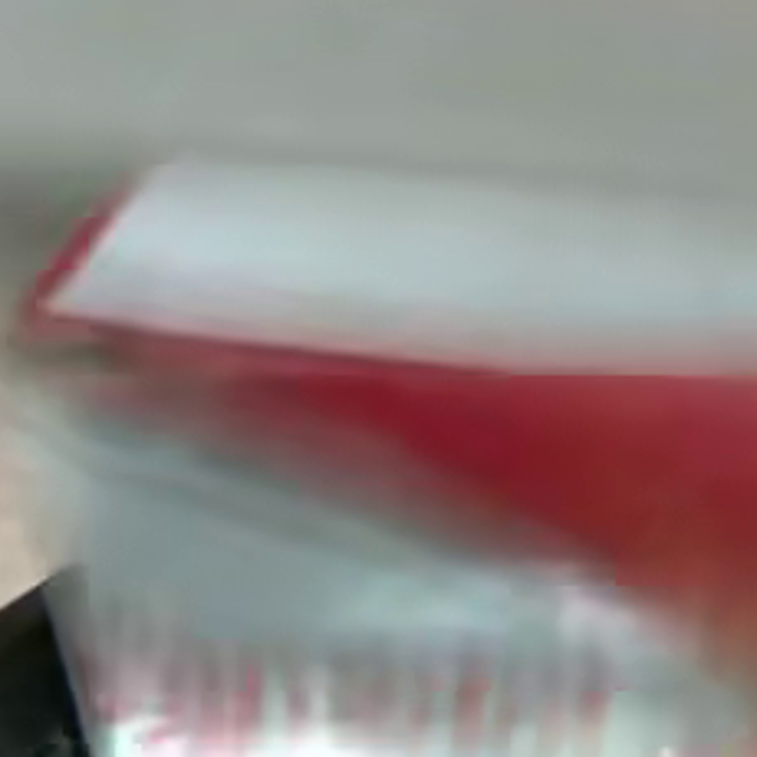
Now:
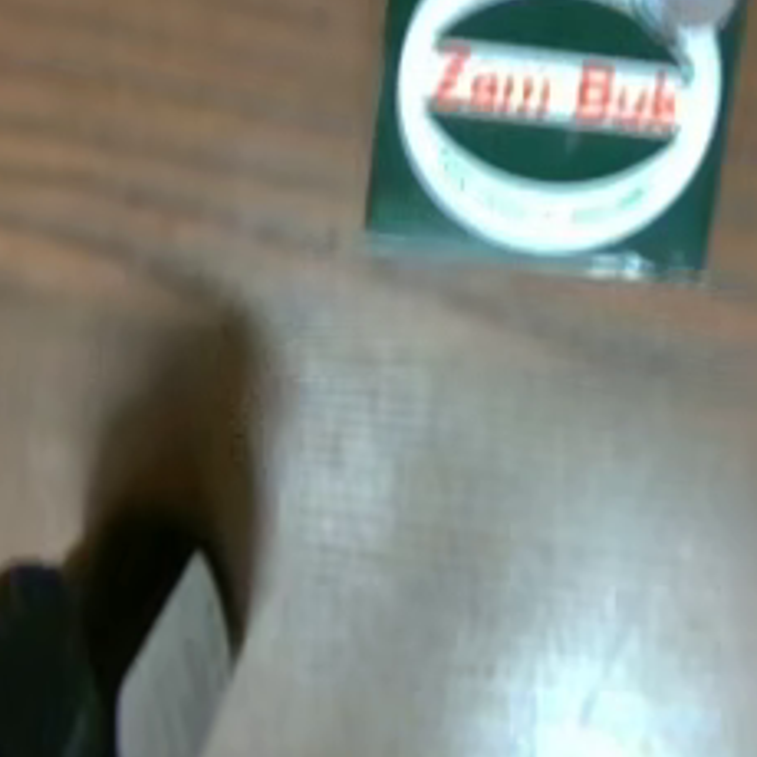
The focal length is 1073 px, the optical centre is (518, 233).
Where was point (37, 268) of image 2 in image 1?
out of view
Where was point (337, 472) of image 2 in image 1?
out of view
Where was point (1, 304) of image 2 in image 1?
out of view
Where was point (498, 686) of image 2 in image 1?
out of view
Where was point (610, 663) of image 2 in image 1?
out of view
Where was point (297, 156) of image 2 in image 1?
out of view
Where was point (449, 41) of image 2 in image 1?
out of view
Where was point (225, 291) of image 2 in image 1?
out of view
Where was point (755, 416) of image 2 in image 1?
out of view
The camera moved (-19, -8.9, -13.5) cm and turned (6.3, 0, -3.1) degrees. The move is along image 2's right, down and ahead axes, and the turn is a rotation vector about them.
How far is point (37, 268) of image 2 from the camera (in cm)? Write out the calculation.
In image 1: out of view, so can't triangulate
Depth ~ 22.4 cm
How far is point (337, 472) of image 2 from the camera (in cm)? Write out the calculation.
In image 1: out of view, so can't triangulate
Depth ~ 23.4 cm
